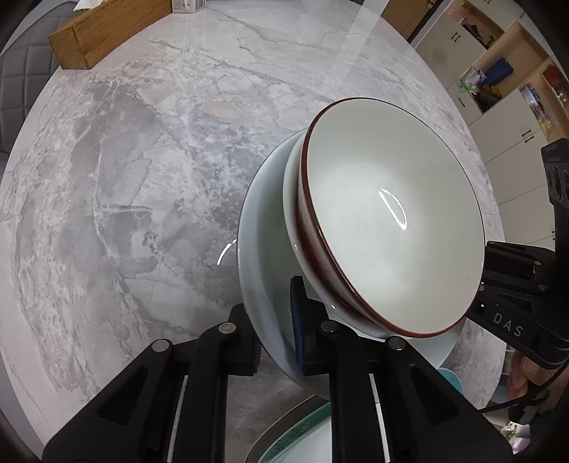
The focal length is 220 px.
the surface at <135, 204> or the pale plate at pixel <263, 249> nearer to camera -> The pale plate at pixel <263, 249>, I think.
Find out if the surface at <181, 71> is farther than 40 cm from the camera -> no
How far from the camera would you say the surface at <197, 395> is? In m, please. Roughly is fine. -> I'd estimate 0.04 m.
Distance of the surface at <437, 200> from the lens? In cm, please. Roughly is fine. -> Roughly 11 cm.
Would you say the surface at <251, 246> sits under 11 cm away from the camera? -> yes
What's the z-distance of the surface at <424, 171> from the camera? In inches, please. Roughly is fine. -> Depth: 5 in.
